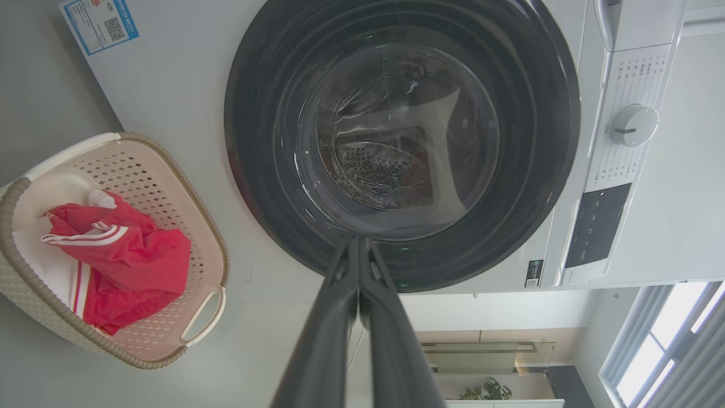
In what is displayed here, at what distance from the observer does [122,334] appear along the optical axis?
0.358 m

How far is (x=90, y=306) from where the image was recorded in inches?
12.79

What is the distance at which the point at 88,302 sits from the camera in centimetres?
32.3

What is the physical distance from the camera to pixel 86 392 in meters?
0.367

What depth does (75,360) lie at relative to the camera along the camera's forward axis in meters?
0.361

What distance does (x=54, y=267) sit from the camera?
0.295m

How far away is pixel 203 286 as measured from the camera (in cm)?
42.8

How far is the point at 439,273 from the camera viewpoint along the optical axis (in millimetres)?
403

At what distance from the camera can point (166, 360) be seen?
331 mm
